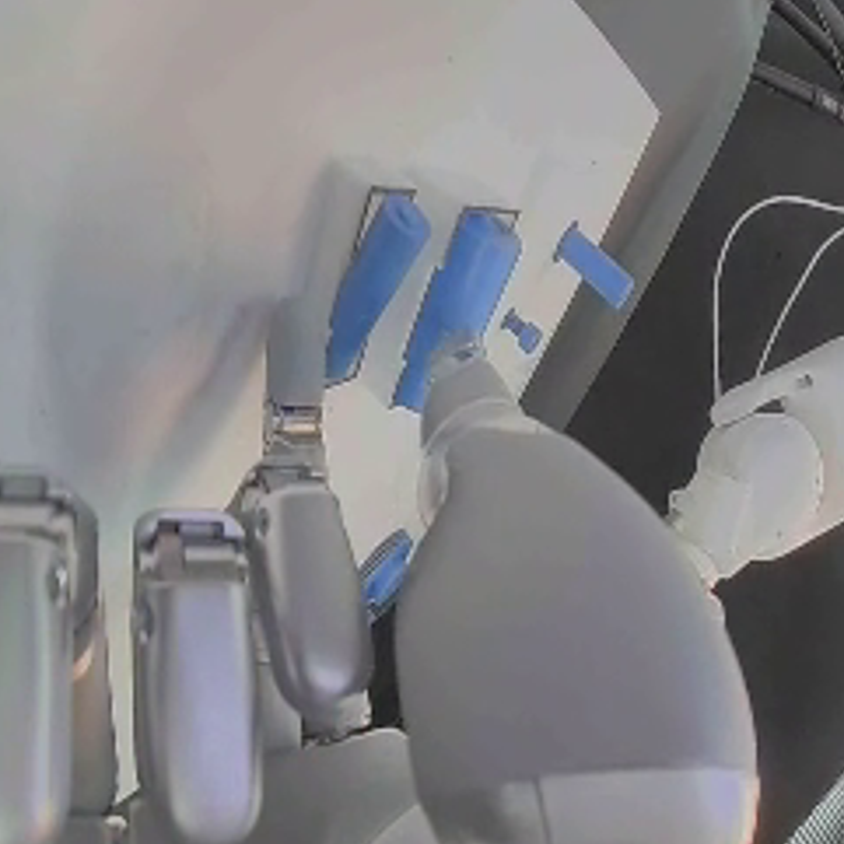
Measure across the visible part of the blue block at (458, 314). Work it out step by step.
Actual size ≈ 2.1 cm
Opposite edges: (426, 300), (483, 326)
Size in pixels = √((483 - 426)² + (326 - 300)²) = 63 px
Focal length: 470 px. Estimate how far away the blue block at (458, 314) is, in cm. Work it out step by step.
Depth = focal length × actual size / size in pixels = 470 × 2.1 / 63 = 15.7 cm
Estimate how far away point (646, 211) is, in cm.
37.4
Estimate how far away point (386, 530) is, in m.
0.328
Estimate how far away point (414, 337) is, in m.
0.158
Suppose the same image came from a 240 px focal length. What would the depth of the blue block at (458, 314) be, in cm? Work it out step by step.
Depth = focal length × actual size / size in pixels = 240 × 2.1 / 63 = 8.0 cm
